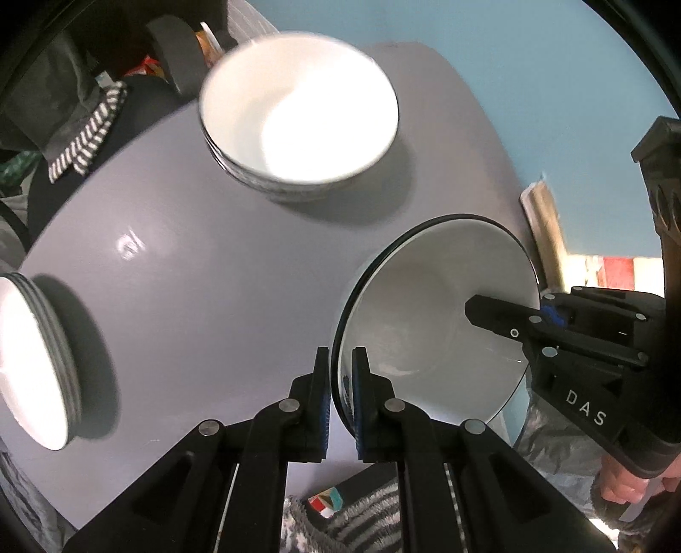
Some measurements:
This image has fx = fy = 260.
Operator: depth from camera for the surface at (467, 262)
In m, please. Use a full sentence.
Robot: In camera coordinates, the surface at (467, 262) has a depth of 0.125 m.
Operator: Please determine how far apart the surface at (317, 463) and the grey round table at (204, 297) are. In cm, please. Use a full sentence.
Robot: The segment joining the surface at (317, 463) and the grey round table at (204, 297) has a length of 18.0 cm.
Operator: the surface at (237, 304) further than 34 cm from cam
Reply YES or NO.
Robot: NO
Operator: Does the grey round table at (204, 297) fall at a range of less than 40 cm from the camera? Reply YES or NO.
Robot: YES
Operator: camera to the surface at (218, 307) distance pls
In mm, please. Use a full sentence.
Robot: The estimated depth of the surface at (218, 307) from the camera is 179 mm.
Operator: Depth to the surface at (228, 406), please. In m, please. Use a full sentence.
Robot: The z-distance from the camera to the surface at (228, 406) is 0.183 m.
